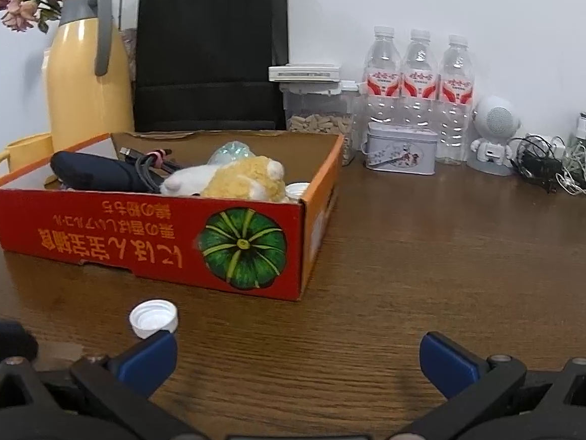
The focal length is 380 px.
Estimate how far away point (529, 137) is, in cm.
52.9
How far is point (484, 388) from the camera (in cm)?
7.2
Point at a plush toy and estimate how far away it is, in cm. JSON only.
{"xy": [252, 178], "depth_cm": 28.5}
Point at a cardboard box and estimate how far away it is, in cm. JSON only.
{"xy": [196, 242], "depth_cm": 24.1}
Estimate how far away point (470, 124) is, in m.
0.575
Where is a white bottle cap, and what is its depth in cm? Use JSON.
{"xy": [152, 317], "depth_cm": 21.5}
